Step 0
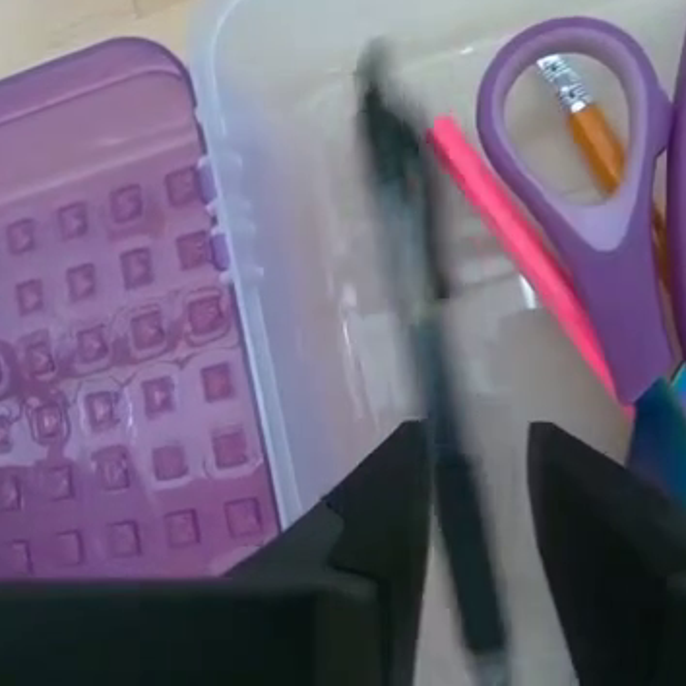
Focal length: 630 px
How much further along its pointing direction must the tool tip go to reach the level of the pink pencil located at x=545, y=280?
3.0 centimeters in the pointing direction.
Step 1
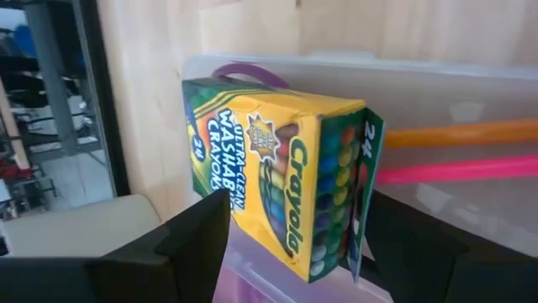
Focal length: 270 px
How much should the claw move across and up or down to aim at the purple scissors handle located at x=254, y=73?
Shift 2.1 centimeters to the left and 4.4 centimeters up.
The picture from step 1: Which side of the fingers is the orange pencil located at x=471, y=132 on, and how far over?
Roughly 7.1 centimeters to the right for the orange pencil located at x=471, y=132.
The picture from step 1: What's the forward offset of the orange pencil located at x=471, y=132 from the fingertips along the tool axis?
Roughly 0.9 centimeters.
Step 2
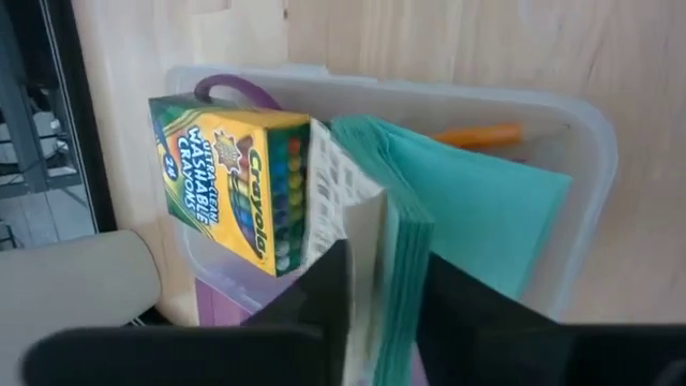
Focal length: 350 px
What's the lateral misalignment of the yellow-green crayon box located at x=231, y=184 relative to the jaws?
Probably 6.4 centimeters to the left.
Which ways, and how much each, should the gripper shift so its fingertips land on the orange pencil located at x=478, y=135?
4.1 centimeters to the right, 3.2 centimeters up and 3.7 centimeters forward.
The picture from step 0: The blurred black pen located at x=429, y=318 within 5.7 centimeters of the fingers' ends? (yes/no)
Yes.
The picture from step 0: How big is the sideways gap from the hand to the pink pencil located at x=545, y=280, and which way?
1.5 centimeters to the right, more or less.
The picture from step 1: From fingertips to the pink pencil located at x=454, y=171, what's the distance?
6.8 centimeters away.
